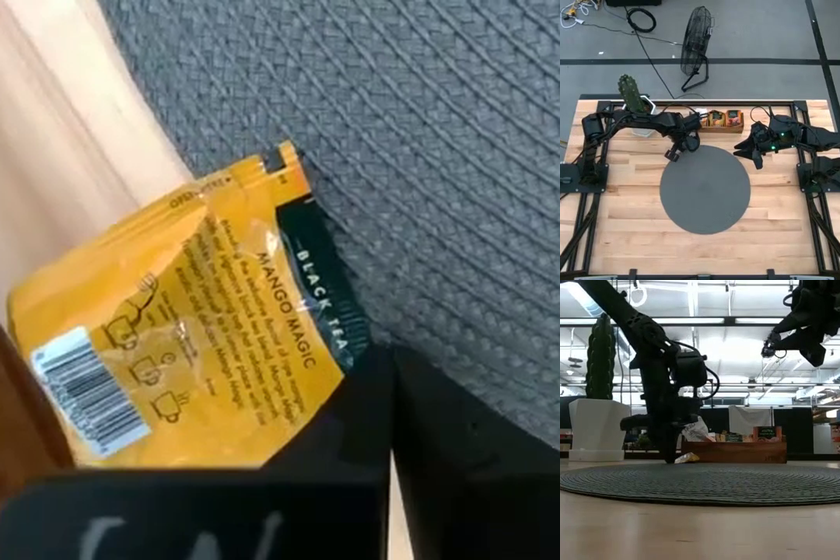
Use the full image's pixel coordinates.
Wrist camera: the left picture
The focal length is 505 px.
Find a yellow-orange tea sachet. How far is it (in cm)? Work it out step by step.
Position in the image: (188, 325)
Opposite edges: (55, 410), (340, 266)
Size in the image = sqrt((340 - 55)**2 + (410 - 266)**2) = 319 px
Real size ~ 6.5 cm
Distance = focal length * real size / size in the image = 505 * 6.5 / 319 = 10.3 cm
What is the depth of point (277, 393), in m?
0.106
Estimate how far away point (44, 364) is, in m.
0.100
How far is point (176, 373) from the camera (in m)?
0.104
